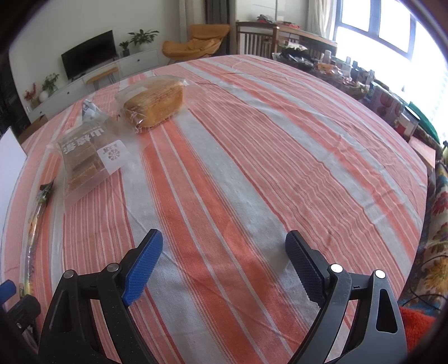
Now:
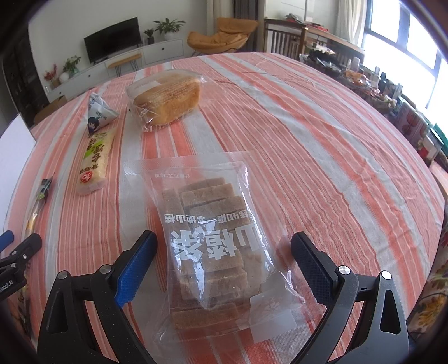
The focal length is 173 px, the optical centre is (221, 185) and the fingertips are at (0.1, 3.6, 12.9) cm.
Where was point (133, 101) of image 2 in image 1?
[123, 106]
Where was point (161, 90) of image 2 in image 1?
[149, 94]
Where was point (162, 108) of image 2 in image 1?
[150, 111]
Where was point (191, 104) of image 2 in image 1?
[176, 106]
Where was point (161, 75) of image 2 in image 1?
[145, 82]
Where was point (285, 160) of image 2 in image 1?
[268, 140]
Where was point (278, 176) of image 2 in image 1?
[264, 153]
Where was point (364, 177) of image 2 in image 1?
[341, 148]
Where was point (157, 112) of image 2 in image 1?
[146, 115]
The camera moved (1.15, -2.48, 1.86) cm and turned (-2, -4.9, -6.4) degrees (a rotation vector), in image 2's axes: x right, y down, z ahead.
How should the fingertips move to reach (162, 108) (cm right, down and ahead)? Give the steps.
Match in image 1: (150, 111)
Lens distortion: too large to triangulate
Estimated depth ≈ 16.9 cm
Right of the camera ≈ -6.5 cm
Down from the camera ≈ -8.4 cm
From the fingertips = (right, down, depth) − fingertips = (-6.5, -8.4, 16.9) − (0.1, 3.6, 12.9) = (-6.6, -12.0, 4.0) cm
Between the fingers? no
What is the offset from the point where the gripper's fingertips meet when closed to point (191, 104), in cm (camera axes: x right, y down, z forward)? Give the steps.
Match in image 1: (176, 106)
Lens distortion: too large to triangulate
Estimated depth ≈ 19.8 cm
Right of the camera ≈ -3.8 cm
Down from the camera ≈ -10.2 cm
From the fingertips = (right, down, depth) − fingertips = (-3.8, -10.2, 19.8) − (0.1, 3.6, 12.9) = (-3.9, -13.8, 6.9) cm
Between the fingers? no
